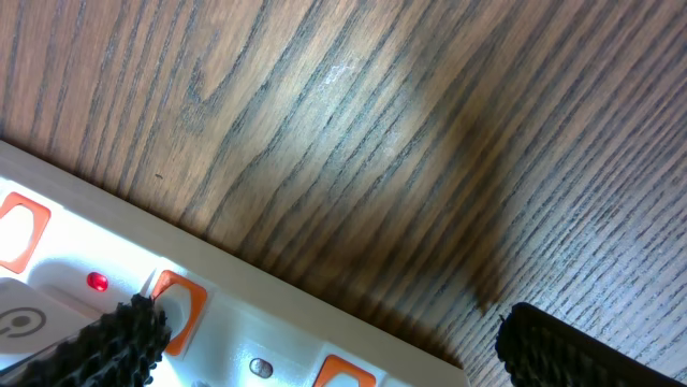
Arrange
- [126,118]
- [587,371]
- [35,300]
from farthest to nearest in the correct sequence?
[126,118] > [35,300] > [587,371]

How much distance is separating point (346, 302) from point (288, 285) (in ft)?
0.065

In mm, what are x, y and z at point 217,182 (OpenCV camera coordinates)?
(-40, -3, 113)

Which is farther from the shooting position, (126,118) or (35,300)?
(126,118)

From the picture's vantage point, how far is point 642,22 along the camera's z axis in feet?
0.267

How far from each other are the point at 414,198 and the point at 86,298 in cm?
10.0

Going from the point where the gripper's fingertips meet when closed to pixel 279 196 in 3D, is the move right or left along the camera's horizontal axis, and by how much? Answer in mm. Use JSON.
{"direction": "left", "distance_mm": 19}

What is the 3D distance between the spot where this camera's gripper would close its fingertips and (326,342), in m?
0.009

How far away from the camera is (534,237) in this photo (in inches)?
3.88

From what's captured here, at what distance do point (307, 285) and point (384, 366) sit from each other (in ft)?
0.114

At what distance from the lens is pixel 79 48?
110 mm

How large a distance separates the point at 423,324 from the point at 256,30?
103 millimetres

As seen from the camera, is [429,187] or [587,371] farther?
[429,187]

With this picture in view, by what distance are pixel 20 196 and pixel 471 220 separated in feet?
0.443

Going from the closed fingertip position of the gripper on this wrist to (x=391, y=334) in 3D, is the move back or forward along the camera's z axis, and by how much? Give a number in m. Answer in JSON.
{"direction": "forward", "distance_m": 0.020}

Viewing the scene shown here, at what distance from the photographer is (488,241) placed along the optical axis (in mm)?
101

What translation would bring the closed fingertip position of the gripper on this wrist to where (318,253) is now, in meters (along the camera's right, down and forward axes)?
(-0.007, -0.015, 0.018)

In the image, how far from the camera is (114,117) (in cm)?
11.4

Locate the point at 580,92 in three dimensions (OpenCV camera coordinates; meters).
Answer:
(0.061, -0.025, 0.087)

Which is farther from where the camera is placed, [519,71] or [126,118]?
[126,118]

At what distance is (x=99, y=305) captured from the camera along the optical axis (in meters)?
0.100

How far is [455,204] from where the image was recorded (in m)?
0.100

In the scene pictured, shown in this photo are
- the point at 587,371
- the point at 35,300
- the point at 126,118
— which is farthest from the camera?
the point at 126,118

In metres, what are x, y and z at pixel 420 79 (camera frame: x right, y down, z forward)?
(0.022, -0.030, 0.094)

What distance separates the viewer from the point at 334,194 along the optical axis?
0.348ft

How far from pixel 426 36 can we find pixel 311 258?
74mm

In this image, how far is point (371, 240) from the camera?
0.353ft
